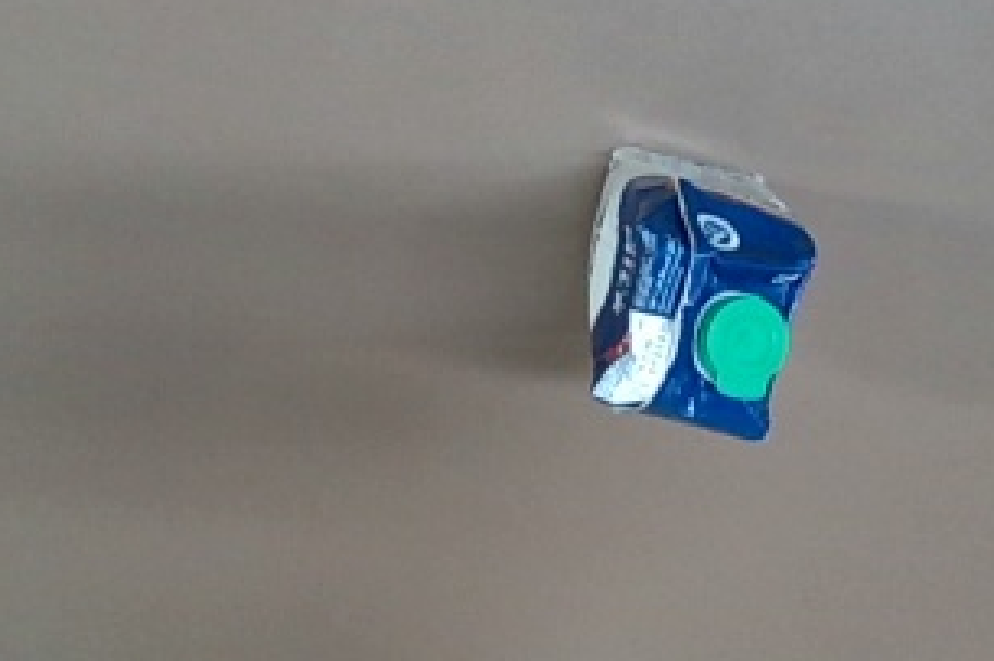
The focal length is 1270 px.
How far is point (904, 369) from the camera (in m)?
0.636
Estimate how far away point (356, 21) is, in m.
0.606
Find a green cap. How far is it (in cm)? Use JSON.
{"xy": [741, 340], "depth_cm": 43.0}
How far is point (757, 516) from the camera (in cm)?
65.1
